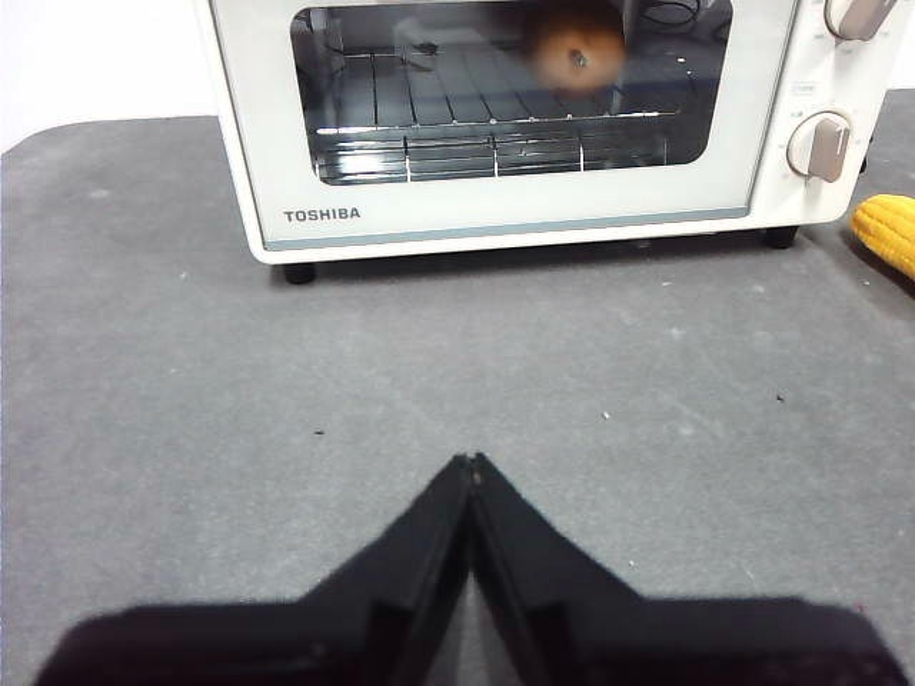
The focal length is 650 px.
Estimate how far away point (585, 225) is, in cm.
38.5
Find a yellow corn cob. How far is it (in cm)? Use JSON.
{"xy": [884, 217], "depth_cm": 40.6}
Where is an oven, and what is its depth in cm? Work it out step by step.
Location: (748, 129)
Opposite edges: (223, 132), (871, 132)
Span in pixels = 871 - 223 = 648 px
True span: about 35.4 cm
Depth = focal length * true span / span in pixels = 650 * 35.4 / 648 = 35.5 cm
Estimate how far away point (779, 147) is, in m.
0.371
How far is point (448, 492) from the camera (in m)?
0.110
